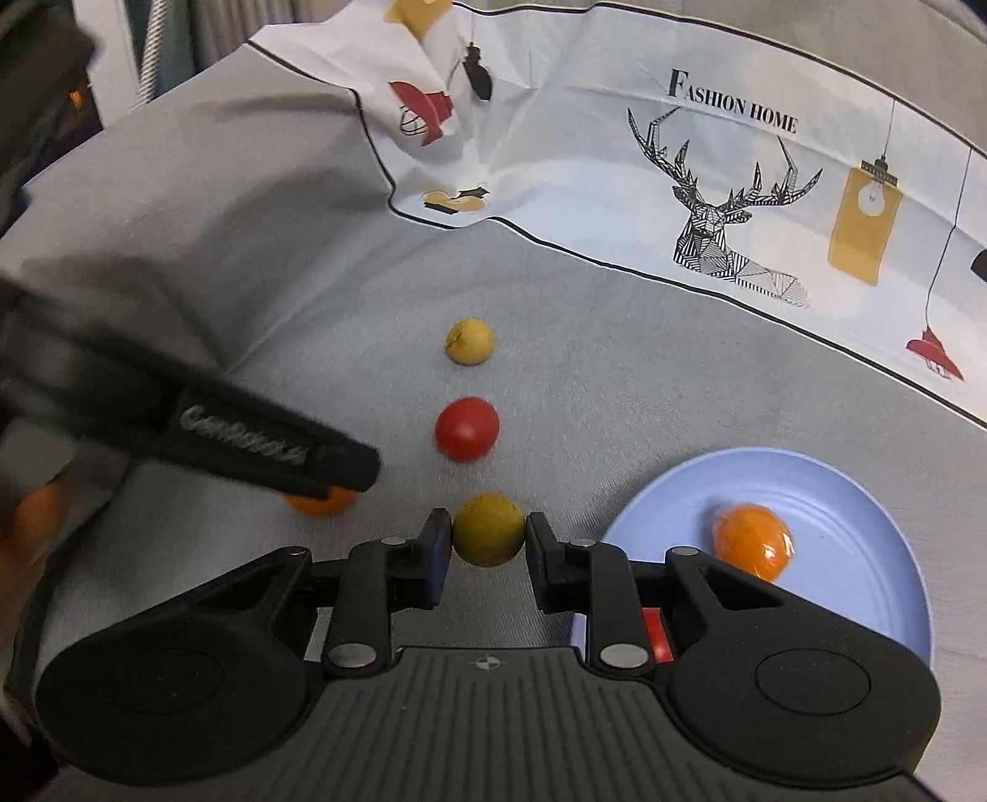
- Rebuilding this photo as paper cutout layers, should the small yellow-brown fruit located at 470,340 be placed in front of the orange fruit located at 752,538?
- no
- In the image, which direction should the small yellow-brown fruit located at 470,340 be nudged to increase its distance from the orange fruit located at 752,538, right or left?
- left
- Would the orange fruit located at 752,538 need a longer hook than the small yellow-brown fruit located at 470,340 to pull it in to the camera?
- no
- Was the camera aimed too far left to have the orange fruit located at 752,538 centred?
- yes
